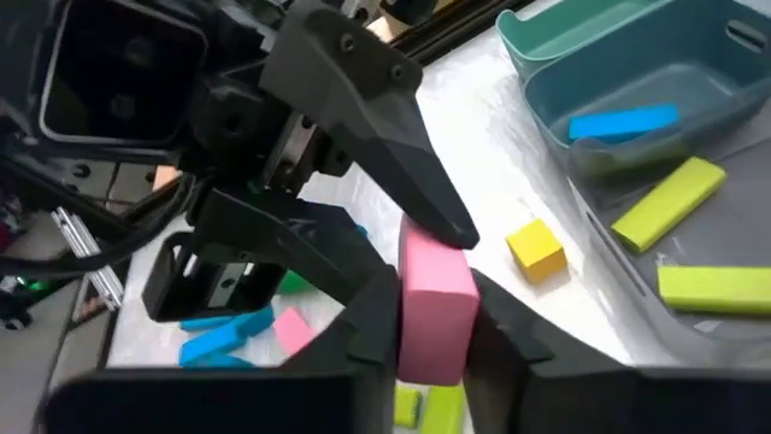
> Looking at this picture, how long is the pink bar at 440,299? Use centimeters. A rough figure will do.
My estimate is 3 cm.
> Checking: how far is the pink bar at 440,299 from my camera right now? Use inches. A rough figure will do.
About 3 in.
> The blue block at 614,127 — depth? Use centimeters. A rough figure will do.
Approximately 32 cm.
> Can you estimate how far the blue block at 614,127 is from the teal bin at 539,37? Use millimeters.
Close to 159 mm.
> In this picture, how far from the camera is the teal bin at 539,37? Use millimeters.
It's 420 mm away.
